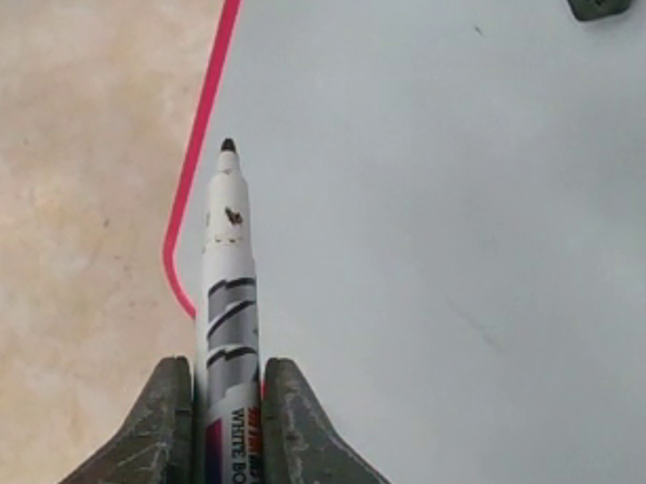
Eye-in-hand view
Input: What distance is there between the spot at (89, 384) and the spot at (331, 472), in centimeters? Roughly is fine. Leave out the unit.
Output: 36
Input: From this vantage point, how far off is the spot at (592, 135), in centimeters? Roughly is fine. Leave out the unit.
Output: 24
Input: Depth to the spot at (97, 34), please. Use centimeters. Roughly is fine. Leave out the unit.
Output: 48
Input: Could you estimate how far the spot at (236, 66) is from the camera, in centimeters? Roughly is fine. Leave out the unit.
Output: 31
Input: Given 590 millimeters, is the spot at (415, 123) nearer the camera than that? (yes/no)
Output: yes
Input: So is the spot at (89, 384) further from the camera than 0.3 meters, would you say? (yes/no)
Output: yes
